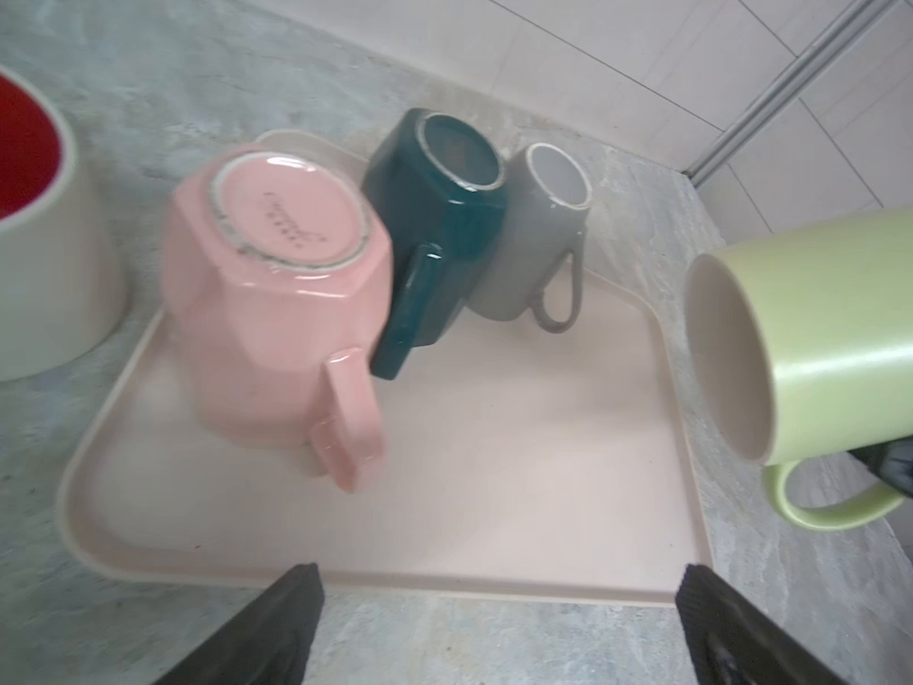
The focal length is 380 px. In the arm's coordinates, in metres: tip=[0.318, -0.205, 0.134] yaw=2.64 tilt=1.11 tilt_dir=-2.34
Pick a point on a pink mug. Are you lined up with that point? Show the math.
Pink mug: pixel (279, 297)
Where the gripper would land, going straight down: (371, 609)
Offset right in the image ~ -0.066 m
Offset up in the image ~ 0.071 m
Image right, in the arm's axes = (cos(yaw), sin(yaw)) = (cos(2.64), sin(2.64)) = (-0.877, 0.481)
Image up, in the arm's axes = (-sin(yaw), cos(yaw)) = (-0.481, -0.877)
Move = offset right * image right + offset up * image up = -0.066 * (-0.877, 0.481) + 0.071 * (-0.481, -0.877) = (0.024, -0.094) m
Goal = tip + move = (0.318, -0.205) + (0.024, -0.094) = (0.342, -0.299) m
Length of the move = sqrt(0.024**2 + (-0.094)**2) = 0.097 m
Lined up (within 0.02 m)? 0.097 >= 0.02, so no
